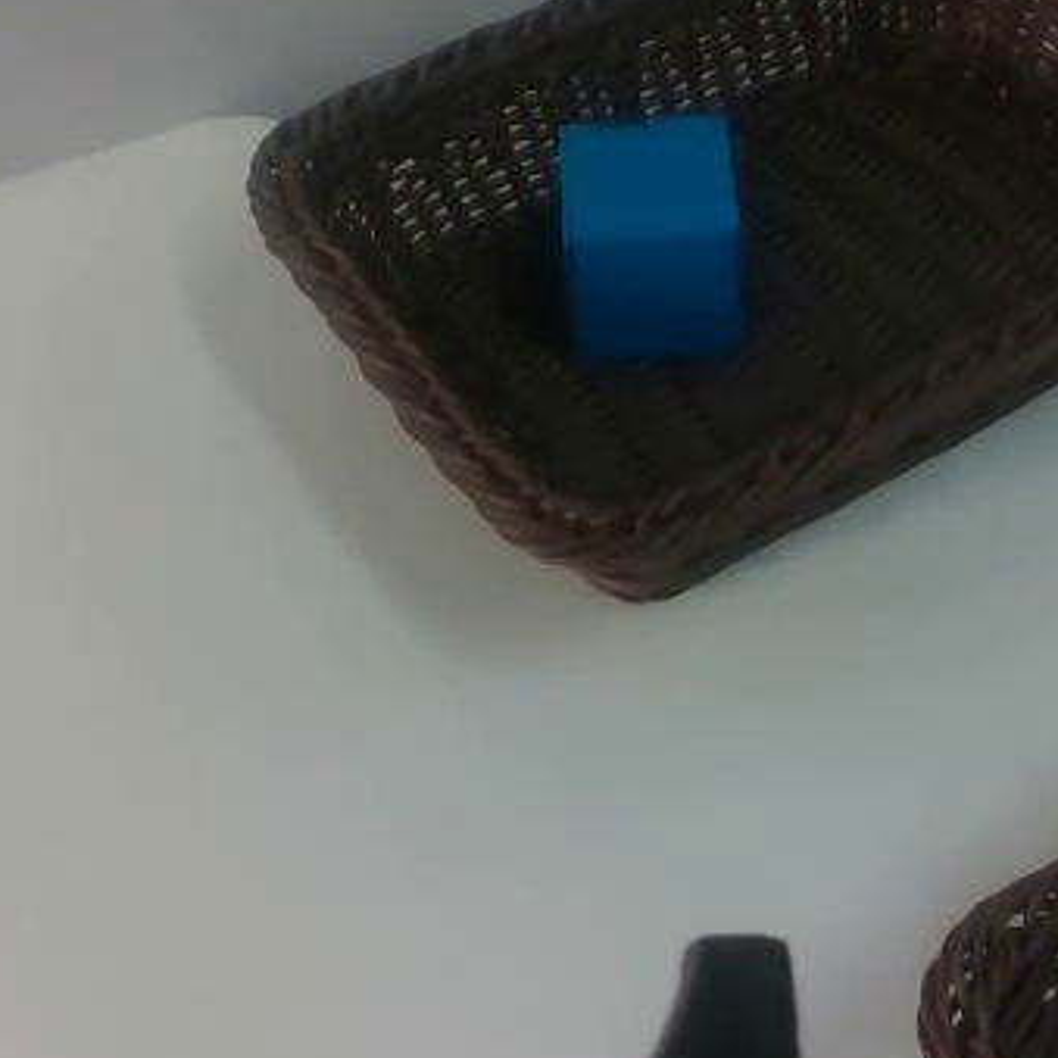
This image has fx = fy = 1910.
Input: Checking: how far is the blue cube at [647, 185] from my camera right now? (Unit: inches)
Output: about 21.4 inches
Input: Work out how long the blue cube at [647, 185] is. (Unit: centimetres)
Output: about 6.9 centimetres
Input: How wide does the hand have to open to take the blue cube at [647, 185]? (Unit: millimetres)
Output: about 48 millimetres
